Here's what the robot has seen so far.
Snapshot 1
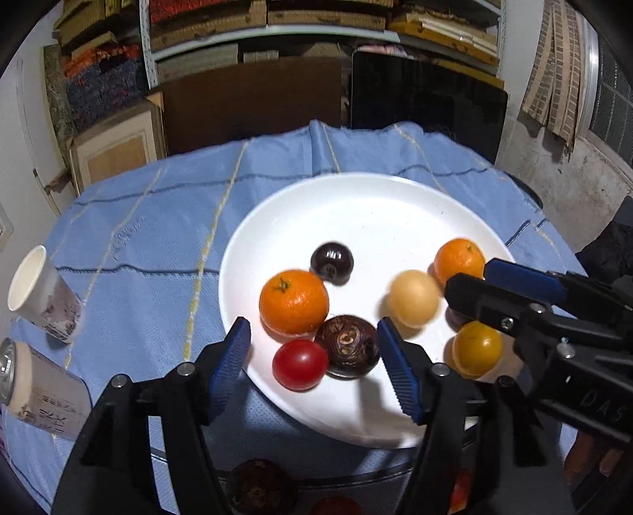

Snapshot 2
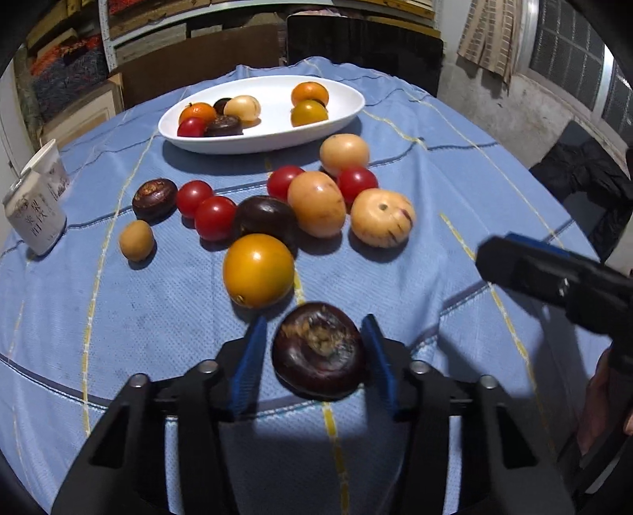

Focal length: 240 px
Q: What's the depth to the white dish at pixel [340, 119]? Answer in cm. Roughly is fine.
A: Roughly 20 cm.
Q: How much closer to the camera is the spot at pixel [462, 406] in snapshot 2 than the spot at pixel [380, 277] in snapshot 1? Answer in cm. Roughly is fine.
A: 14 cm.
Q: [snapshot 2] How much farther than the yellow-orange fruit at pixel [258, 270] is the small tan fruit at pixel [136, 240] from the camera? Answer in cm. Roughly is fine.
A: Roughly 2 cm.
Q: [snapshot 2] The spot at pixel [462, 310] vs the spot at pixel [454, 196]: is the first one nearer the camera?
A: Yep.
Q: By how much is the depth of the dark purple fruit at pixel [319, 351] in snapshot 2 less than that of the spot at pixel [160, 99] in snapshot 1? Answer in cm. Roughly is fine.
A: 65 cm.
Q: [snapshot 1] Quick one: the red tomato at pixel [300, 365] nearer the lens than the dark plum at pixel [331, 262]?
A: Yep.
